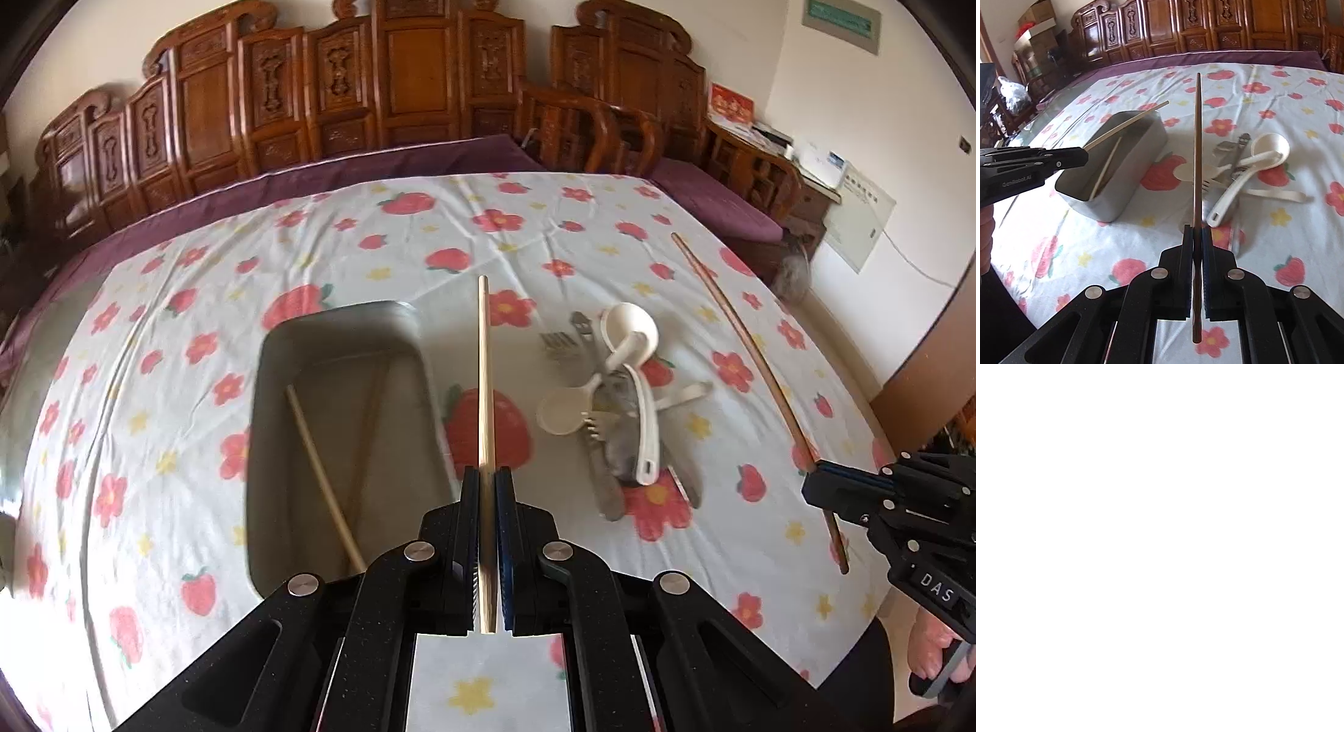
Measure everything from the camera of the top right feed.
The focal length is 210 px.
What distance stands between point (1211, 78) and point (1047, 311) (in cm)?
63.9

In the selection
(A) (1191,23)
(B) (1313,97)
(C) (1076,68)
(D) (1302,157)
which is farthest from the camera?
(C) (1076,68)

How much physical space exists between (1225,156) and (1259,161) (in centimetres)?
5.6

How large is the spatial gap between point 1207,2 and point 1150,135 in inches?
46.70

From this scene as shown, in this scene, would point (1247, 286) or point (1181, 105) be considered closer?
point (1247, 286)

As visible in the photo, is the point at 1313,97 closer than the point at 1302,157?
No

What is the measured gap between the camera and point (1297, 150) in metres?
0.277

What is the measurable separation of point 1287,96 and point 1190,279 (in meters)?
0.460

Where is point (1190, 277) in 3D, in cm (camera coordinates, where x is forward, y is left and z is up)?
(8.0, -1.1, -4.0)

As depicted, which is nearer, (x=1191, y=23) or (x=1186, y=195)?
(x=1186, y=195)

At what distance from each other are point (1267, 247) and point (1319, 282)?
75mm

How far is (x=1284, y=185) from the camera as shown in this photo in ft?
0.816

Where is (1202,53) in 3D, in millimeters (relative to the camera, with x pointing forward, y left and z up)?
(1070, -210, 767)

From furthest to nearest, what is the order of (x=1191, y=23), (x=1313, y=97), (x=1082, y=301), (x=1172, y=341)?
1. (x=1191, y=23)
2. (x=1313, y=97)
3. (x=1172, y=341)
4. (x=1082, y=301)

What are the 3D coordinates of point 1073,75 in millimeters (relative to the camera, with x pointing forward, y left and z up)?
(1758, 911, 1027)

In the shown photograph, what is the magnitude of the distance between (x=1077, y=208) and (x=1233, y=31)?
1243 millimetres

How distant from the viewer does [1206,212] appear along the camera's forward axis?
26.2cm

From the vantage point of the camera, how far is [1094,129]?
1.708 feet

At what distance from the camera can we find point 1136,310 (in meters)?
0.061

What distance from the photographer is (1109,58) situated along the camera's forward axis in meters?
1.511

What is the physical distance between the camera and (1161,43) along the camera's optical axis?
1.239 m

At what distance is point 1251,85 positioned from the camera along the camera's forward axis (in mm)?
446

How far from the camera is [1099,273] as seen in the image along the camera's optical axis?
0.253 m
